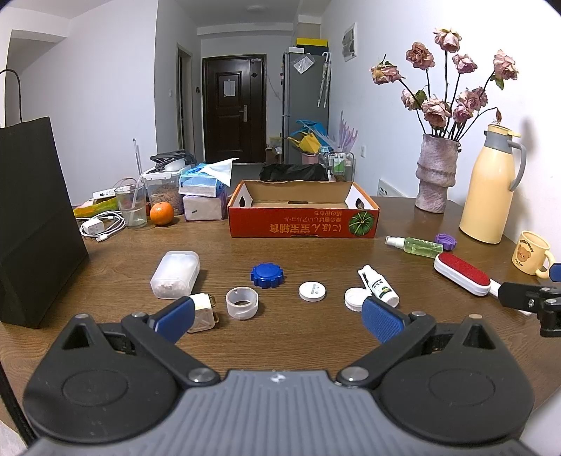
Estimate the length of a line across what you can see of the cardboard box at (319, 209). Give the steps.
True size: about 31.8 cm
Endpoints: (228, 208), (379, 210)
Apparent size = sqrt((379 - 228)^2 + (210 - 208)^2) = 151 px
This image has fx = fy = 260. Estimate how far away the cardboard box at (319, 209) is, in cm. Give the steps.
Depth = focal length * true size / apparent size = 260 * 31.8 / 151 = 54.8 cm
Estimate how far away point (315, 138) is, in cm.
265.9
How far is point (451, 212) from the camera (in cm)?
73.3
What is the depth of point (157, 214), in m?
0.599
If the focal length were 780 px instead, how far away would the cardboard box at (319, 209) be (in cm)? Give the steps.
Depth = focal length * true size / apparent size = 780 * 31.8 / 151 = 164.3 cm
